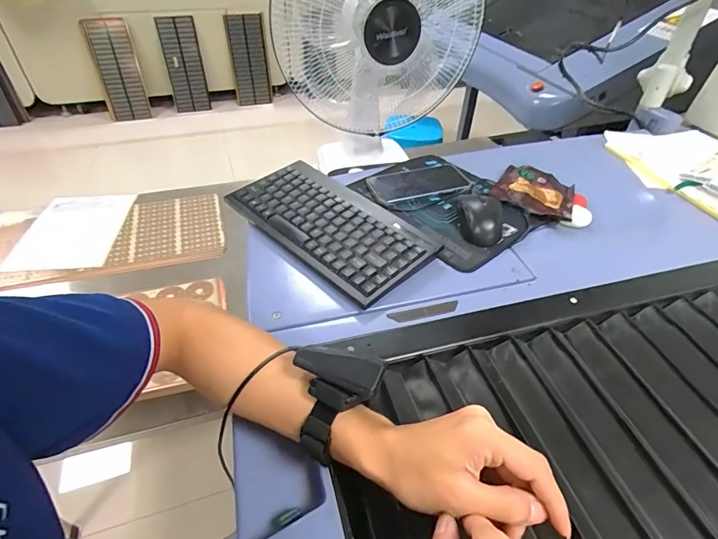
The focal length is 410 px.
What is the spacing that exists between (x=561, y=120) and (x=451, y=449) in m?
1.527

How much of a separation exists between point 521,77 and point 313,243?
153.5 cm

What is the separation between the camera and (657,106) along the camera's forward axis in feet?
2.830

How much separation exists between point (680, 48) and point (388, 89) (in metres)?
0.607

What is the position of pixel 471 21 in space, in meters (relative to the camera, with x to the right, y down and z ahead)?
(0.257, -0.565, 0.924)

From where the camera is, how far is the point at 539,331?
0.468 m

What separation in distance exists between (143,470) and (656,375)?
4.171 feet

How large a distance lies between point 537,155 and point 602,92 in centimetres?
88.8

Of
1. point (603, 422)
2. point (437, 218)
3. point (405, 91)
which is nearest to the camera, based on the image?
point (603, 422)

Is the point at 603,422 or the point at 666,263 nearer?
the point at 603,422

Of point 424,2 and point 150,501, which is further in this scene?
point 150,501

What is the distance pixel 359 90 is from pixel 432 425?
935mm

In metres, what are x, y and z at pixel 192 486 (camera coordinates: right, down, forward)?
(-0.473, 0.617, 1.167)

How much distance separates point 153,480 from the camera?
3.828 ft

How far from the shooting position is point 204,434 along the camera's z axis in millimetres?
1214

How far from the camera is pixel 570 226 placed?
622 millimetres

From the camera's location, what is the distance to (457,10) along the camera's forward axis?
92.8 centimetres

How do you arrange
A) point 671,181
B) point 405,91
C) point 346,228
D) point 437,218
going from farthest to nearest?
point 405,91
point 671,181
point 437,218
point 346,228

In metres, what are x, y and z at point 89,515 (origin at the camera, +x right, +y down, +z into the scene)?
(-0.729, 0.667, 1.112)

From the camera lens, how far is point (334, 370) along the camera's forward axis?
1.057ft

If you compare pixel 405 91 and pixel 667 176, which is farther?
pixel 405 91

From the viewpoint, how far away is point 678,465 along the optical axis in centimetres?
37.4

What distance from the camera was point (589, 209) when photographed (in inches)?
26.05
